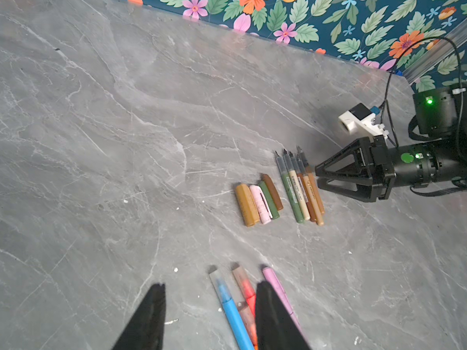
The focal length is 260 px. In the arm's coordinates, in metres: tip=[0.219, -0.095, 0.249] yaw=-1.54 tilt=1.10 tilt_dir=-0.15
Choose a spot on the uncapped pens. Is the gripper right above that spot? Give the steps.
Uncapped pens: at (299, 191)
Spot straight below the gripper: (135, 329)
Error right in the picture ≈ 0.238 m
Error up in the picture ≈ 0.181 m
Picture right, in the arm's axes = (cos(yaw), sin(yaw)) = (cos(-1.54), sin(-1.54)) = (0.031, -1.000)
Picture up, in the arm's axes = (-sin(yaw), cos(yaw)) = (1.000, 0.031)
Move = error right * picture right + error up * picture up = 0.238 * (0.031, -1.000) + 0.181 * (1.000, 0.031) = (0.188, -0.232) m
New position = tip + move = (0.219, -0.095) + (0.188, -0.232) = (0.407, -0.327) m
Distance to move = sqrt(0.188^2 + (-0.232)^2) = 0.299 m
Lined up (within 0.02 m)? 0.299 >= 0.02, so no
